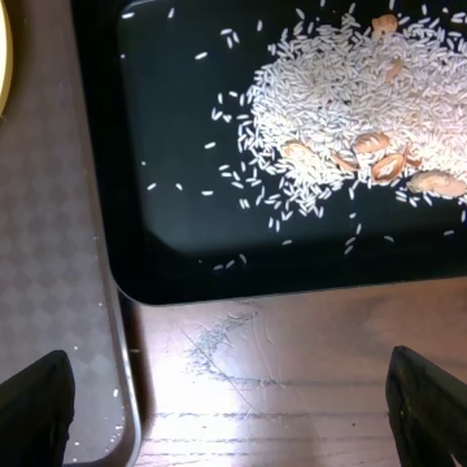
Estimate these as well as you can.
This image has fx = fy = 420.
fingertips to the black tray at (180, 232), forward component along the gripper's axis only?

Close to 16.5 centimeters.

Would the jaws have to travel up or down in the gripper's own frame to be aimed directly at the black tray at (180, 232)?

Shift down.

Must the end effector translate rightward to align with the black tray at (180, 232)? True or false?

false

